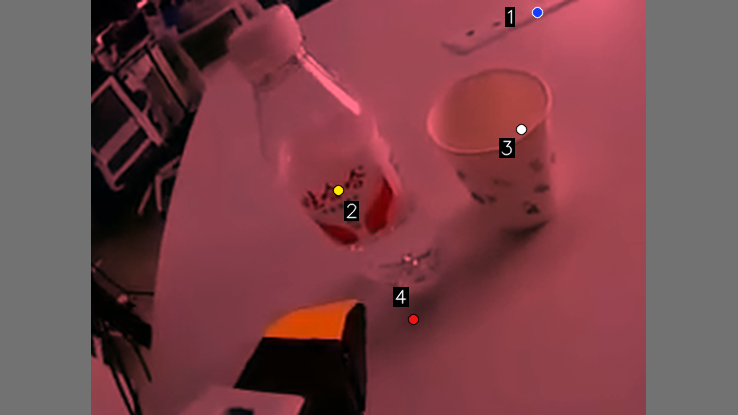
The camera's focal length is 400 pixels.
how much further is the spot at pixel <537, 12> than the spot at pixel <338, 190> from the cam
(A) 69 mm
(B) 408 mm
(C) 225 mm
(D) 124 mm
C
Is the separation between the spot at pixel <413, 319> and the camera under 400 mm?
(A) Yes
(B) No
A
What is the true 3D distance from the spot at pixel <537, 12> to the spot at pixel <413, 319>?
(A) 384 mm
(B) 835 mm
A
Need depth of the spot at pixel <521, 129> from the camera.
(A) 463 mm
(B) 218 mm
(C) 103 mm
B
